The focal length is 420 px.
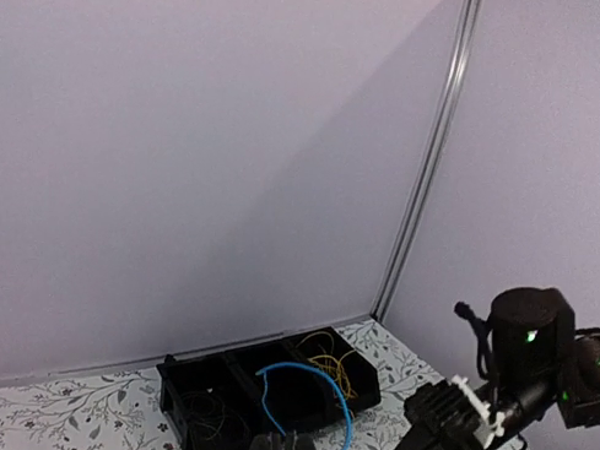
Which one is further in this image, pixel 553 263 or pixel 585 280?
pixel 553 263

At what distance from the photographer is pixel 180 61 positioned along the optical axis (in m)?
0.546

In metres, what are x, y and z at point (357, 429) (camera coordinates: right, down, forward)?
(0.105, 0.359, 0.673)

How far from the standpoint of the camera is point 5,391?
1.725ft

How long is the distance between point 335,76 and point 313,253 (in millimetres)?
359

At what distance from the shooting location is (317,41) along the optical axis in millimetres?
655

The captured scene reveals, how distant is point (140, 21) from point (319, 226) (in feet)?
1.684

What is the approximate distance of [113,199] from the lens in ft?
1.877

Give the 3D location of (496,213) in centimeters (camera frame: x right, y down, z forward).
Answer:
(41.6, -2.6, 82.3)

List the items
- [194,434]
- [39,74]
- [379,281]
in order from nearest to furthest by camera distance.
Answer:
[39,74] < [194,434] < [379,281]

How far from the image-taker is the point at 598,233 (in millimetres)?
645

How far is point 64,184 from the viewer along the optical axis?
51.9 cm

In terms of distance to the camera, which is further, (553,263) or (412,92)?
(412,92)

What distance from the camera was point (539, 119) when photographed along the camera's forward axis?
0.731 m

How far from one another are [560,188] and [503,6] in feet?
1.350

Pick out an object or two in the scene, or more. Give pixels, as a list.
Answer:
- dark cable (209, 412)
- black three-compartment tray (176, 394)
- yellow cable (336, 362)

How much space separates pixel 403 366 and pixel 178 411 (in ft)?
1.720

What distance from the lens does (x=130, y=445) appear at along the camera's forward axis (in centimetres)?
52.5
